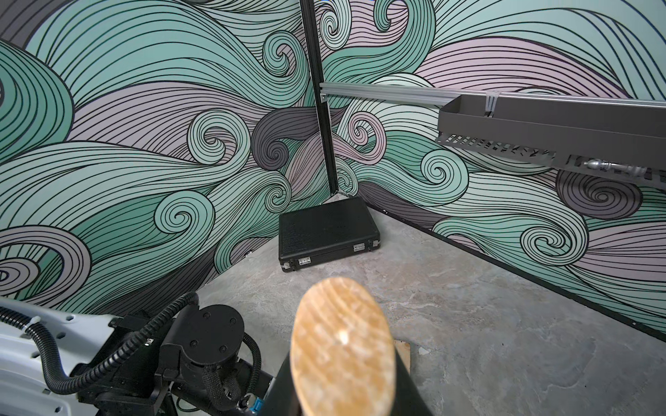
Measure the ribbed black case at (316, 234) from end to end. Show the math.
Physical size ≈ 29.8 cm
Opposite edges: (279, 244), (373, 220)
Apparent size = sqrt((373 - 279)^2 + (244 - 220)^2) = 97 px
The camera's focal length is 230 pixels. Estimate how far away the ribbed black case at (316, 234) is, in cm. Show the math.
Distance = focal length * physical size / apparent size = 230 * 29.8 / 97 = 70.7 cm
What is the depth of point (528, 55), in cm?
43.2
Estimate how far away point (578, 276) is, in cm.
54.1
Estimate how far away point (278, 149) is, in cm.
79.4
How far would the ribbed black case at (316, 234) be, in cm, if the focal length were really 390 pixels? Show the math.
Distance = focal length * physical size / apparent size = 390 * 29.8 / 97 = 119.8 cm
